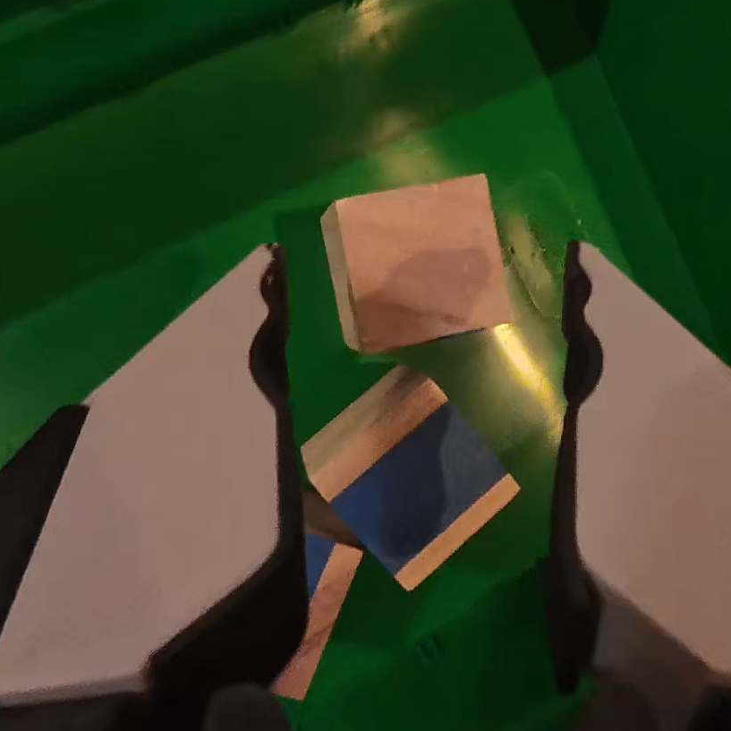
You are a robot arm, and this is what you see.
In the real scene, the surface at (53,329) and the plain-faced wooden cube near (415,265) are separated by 10cm, point to point.
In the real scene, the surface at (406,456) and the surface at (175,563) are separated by 11cm, point to point.
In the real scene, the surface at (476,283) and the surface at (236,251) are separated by 7cm, point to point.
